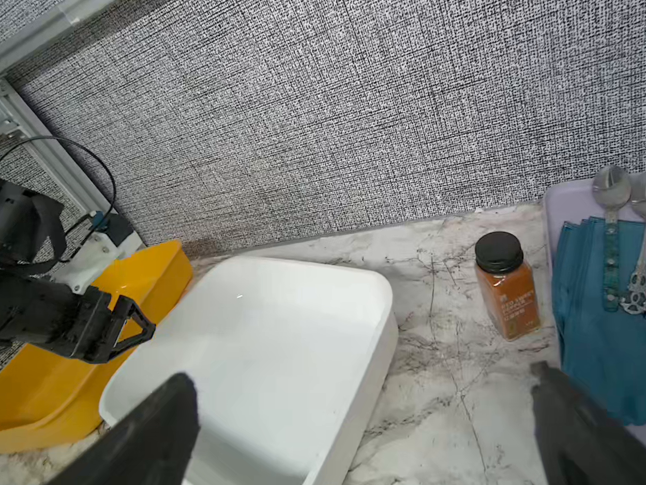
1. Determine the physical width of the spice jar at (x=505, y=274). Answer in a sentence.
The spice jar at (x=505, y=274) is approximately 0.050 metres in width.
